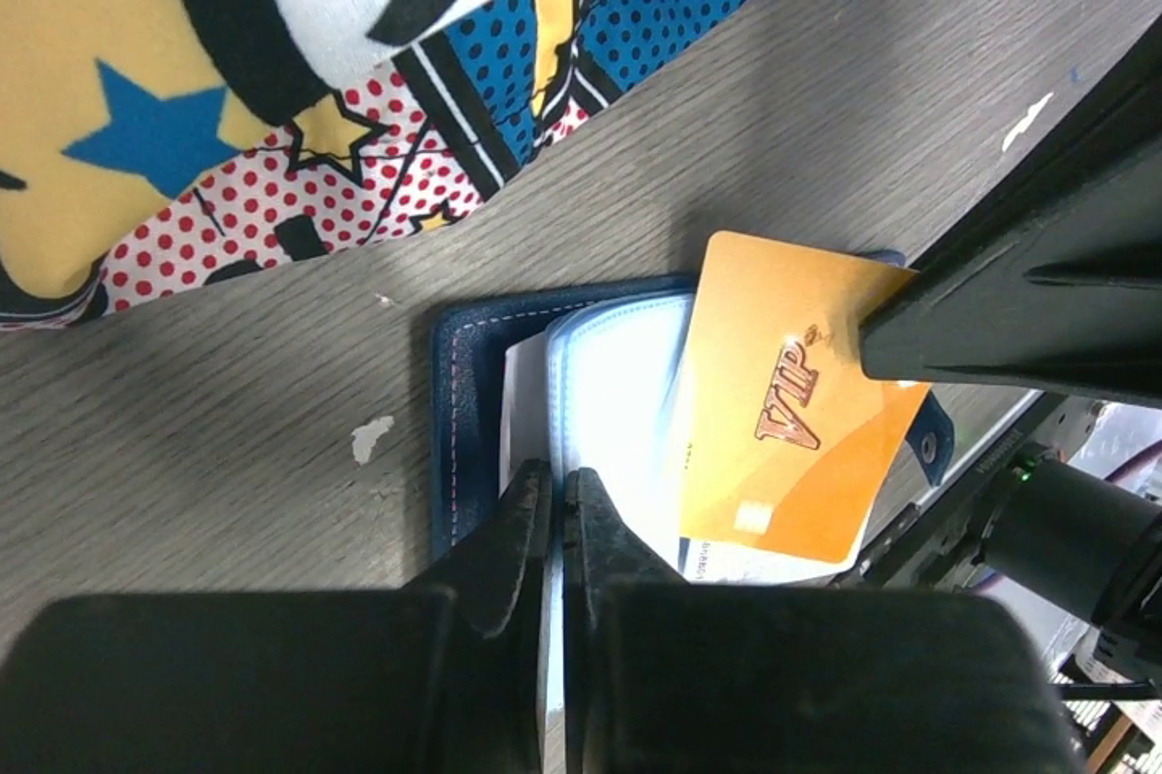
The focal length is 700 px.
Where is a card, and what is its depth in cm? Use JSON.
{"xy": [794, 423], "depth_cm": 16.2}
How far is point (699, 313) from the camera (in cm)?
15.1
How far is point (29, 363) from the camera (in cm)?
9.4
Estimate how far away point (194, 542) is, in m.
0.119
